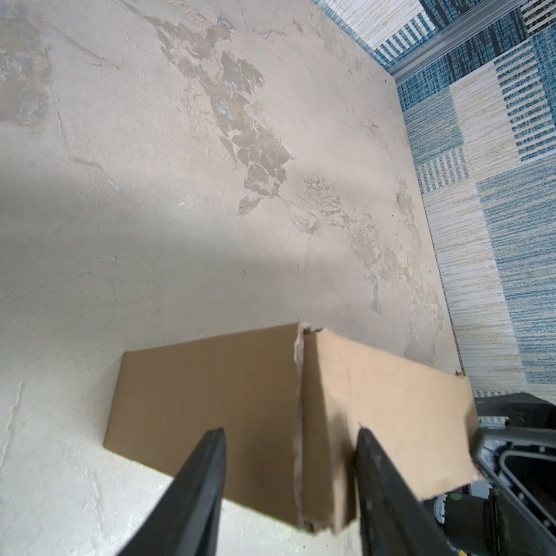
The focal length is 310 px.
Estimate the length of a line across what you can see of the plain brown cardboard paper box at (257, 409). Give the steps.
Actual size ≈ 19.8 cm
Endpoints: (121, 363), (470, 482)
Size in pixels = √((470 - 121)² + (482 - 363)²) = 369 px
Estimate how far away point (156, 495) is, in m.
0.194
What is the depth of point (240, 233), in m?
0.286
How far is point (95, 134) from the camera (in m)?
0.211
